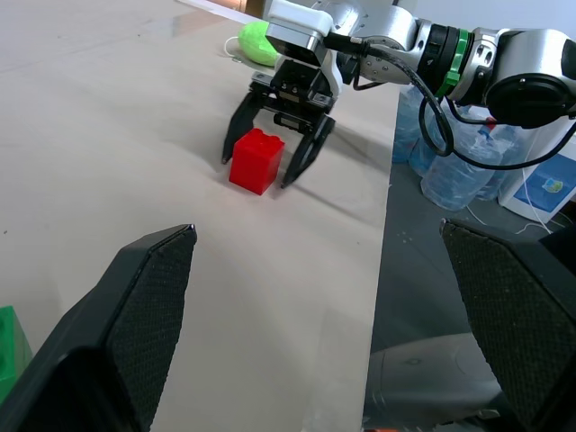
(1) Tell me the distance from the camera to the red cube at pixel (257,162). Roughly is fine.
Solution: 11 in.
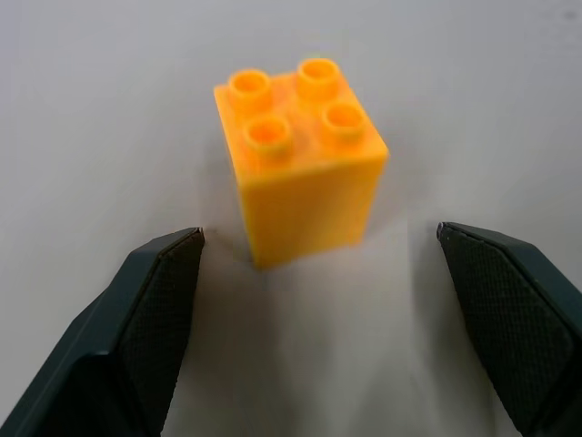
(2) Tell me the distance from the camera to the yellow-orange cube at pixel (300,158). Roughly is fine.
Solution: 3 in.
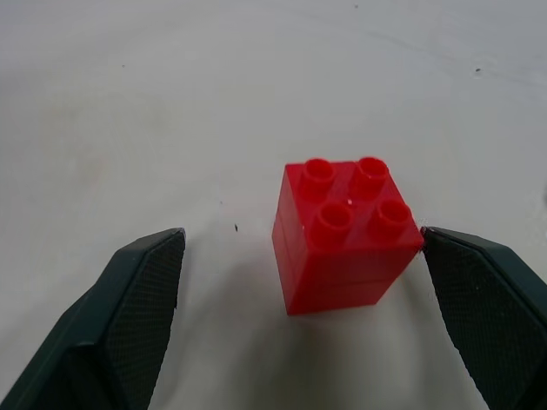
(3) Tell me the distance from the camera to point (288,274). Roughly is fine.
Solution: 4 in.
